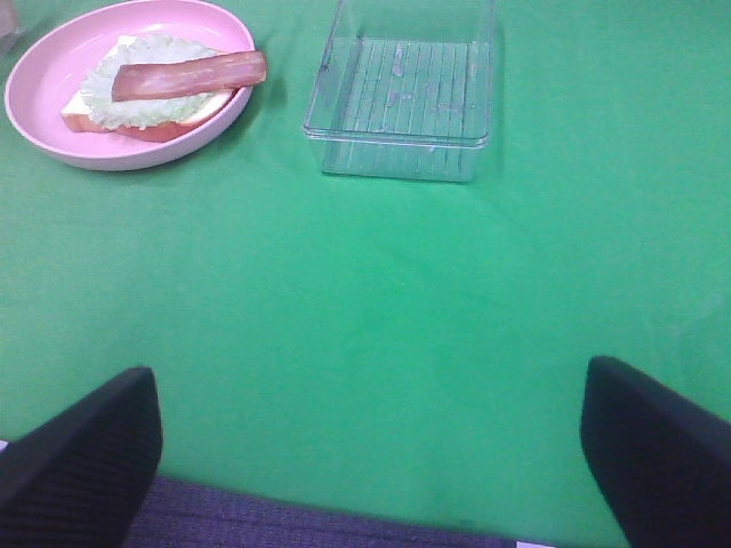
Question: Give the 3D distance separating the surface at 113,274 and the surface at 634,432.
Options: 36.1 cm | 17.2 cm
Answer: 36.1 cm

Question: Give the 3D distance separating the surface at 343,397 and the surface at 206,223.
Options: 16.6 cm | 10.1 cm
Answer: 16.6 cm

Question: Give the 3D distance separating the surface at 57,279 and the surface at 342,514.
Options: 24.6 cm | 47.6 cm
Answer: 24.6 cm

